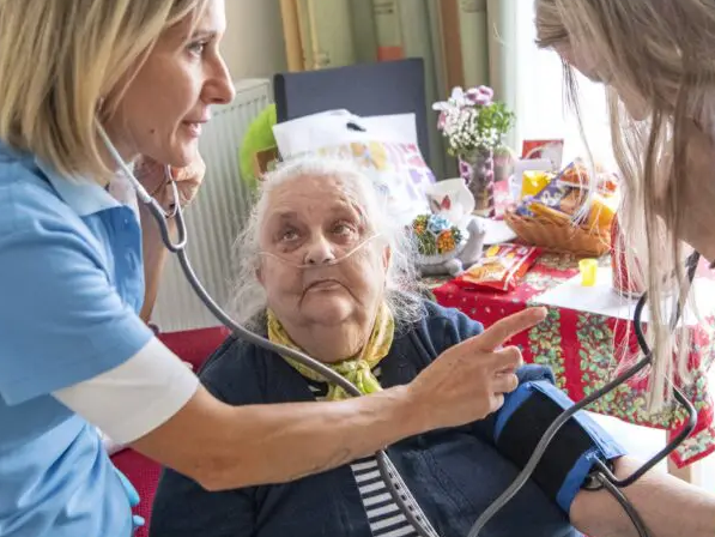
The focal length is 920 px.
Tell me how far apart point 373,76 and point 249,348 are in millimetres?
1789

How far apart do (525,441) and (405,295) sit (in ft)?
1.06

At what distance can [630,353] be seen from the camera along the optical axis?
180cm

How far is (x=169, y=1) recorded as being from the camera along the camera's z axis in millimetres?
891

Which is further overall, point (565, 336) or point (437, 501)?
point (565, 336)

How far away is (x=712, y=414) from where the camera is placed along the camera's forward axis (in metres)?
1.75

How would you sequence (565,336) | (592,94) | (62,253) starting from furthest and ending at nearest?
(565,336)
(592,94)
(62,253)

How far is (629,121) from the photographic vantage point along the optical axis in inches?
40.5

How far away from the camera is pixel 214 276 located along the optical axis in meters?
3.21

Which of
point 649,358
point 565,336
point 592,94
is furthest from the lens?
point 565,336

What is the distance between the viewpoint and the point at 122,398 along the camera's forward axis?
0.83 meters

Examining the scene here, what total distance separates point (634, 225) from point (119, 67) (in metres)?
0.60

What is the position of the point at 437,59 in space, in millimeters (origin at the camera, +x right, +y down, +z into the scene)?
(284, -738, 3255)

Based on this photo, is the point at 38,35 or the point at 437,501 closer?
the point at 38,35

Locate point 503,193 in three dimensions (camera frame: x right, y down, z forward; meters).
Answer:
(0.41, -0.21, 2.57)

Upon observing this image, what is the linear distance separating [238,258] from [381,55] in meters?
1.89

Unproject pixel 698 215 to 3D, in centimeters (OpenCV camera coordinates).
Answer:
(35, -5, 93)

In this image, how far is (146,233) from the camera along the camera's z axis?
128 centimetres

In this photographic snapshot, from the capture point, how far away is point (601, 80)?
3.14ft

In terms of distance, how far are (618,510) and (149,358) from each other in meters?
0.73

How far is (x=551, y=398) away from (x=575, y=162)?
978mm

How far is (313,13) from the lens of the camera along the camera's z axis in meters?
3.28
